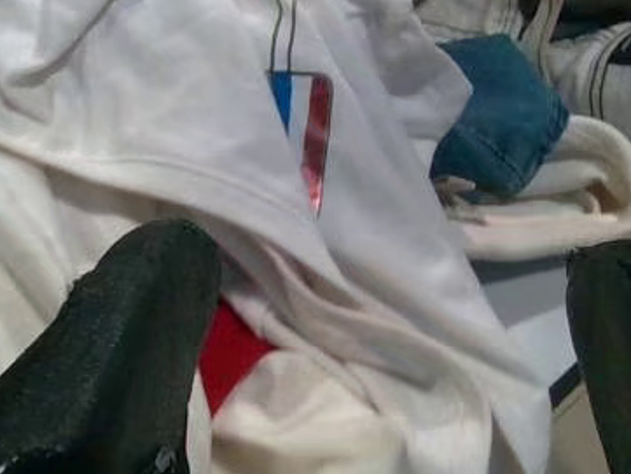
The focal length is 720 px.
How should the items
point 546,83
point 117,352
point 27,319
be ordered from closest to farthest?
point 117,352
point 27,319
point 546,83

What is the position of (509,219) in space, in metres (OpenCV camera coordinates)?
(0.078, -0.007, 0.284)

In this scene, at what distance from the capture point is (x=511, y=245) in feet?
0.911

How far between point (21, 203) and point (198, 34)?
7.6cm

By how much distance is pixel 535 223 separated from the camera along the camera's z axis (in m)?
0.286

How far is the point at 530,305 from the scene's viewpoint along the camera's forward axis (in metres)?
0.280

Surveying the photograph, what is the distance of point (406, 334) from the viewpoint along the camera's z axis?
0.706ft

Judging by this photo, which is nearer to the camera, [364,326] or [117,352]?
[117,352]

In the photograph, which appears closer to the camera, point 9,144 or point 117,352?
point 117,352

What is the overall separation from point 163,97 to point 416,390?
11.9 centimetres

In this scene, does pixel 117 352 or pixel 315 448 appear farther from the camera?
pixel 315 448

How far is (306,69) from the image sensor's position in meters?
0.218

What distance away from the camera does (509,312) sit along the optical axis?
0.910 ft

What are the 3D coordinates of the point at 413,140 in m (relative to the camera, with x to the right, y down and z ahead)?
(0.033, -0.033, 0.241)

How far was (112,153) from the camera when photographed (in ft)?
0.679

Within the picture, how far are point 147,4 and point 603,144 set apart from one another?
0.193m

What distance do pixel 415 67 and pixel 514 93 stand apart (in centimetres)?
9.2

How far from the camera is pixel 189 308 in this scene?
9.2 centimetres

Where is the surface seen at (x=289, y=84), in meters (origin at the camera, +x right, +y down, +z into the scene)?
(-0.008, -0.047, 0.216)

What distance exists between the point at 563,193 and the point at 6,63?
0.225 meters

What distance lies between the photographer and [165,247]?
0.089m

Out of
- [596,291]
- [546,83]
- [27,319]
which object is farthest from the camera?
[546,83]

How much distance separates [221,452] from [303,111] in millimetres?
102
